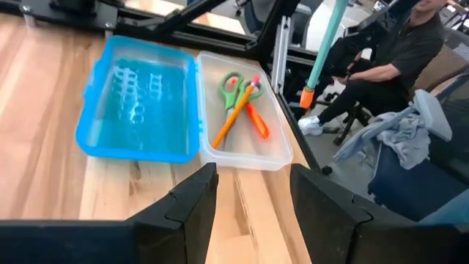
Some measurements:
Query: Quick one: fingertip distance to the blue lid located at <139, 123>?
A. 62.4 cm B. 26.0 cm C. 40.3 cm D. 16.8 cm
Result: B
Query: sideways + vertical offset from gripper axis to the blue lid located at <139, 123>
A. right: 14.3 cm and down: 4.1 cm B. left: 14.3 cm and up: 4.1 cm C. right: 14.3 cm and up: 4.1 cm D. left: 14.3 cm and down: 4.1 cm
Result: D
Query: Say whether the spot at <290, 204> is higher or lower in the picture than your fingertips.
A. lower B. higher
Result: A
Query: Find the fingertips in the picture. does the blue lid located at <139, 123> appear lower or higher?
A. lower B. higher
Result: B
